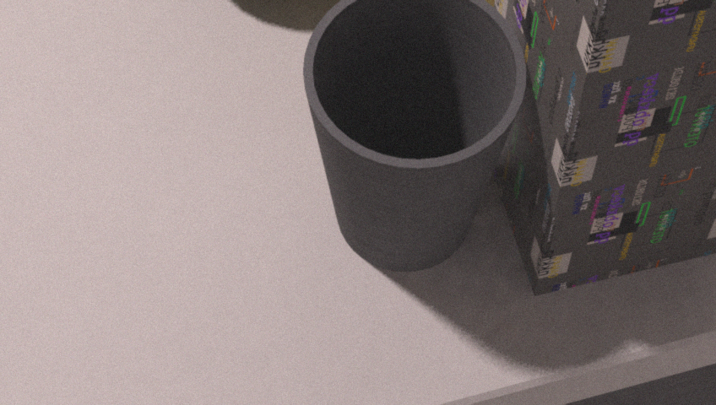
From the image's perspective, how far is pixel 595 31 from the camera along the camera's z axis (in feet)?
1.552

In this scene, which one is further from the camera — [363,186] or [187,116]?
[187,116]

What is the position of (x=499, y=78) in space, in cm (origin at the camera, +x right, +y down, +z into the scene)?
(4.5, -4.0, 57.3)

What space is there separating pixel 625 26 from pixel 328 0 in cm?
22.1

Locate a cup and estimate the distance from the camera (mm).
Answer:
[413, 110], 621 mm

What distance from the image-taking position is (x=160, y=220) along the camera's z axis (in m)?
0.633

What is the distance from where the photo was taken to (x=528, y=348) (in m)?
0.612

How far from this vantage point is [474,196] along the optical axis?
58.0 centimetres

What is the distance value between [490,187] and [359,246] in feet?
0.183

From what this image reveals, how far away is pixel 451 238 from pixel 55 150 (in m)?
0.149

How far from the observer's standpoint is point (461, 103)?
0.606 meters

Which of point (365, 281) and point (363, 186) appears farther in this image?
point (365, 281)

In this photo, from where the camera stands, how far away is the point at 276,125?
2.137ft

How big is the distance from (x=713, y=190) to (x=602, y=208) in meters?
0.039

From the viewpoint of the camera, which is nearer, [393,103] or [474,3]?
[474,3]

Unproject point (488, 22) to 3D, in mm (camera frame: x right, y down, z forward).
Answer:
(41, -57, 565)

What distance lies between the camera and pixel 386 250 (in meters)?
0.607

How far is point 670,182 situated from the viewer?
1.860 feet
